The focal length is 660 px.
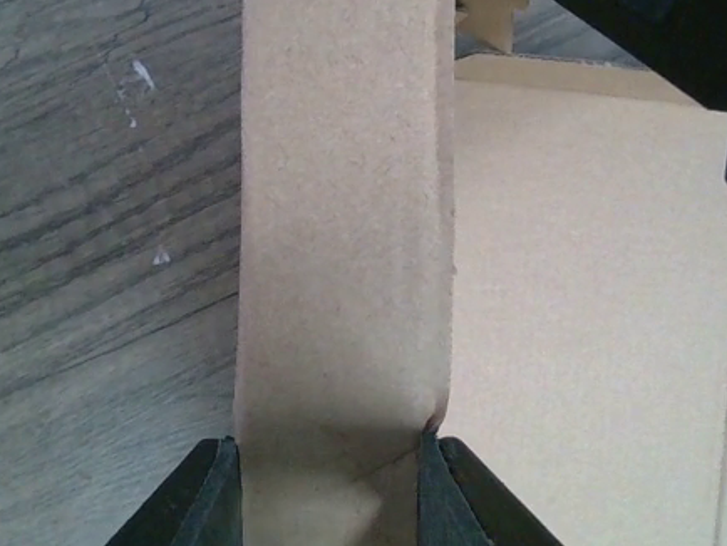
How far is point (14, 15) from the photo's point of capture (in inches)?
8.26

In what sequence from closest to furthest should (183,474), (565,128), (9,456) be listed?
1. (183,474)
2. (9,456)
3. (565,128)

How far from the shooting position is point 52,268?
0.21 metres

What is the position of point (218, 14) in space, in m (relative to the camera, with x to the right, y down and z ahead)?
(-0.051, -0.092, 0.225)

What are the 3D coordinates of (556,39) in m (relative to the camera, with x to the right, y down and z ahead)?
(0.075, -0.091, 0.253)

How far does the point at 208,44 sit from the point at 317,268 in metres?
0.17

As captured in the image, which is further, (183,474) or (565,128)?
(565,128)

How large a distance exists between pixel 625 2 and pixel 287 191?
7.4 centimetres

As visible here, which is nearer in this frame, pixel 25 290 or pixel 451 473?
pixel 451 473

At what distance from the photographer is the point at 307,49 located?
8.5 centimetres

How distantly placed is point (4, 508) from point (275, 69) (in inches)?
7.56

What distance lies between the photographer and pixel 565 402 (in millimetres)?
239

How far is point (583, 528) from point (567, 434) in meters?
0.03

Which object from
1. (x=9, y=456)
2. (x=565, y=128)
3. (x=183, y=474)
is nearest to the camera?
(x=183, y=474)

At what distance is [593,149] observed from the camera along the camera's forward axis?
0.784ft

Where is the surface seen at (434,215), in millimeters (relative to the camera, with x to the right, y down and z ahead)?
(10, -8, 89)

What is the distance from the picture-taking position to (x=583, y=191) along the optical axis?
239mm

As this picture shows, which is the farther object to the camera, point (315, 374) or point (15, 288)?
point (15, 288)

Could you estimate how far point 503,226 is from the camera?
232mm

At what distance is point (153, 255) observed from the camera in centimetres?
22.0

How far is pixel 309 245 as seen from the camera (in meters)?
0.09

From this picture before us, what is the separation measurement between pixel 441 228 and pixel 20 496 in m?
0.19

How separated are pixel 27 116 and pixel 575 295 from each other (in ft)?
0.65
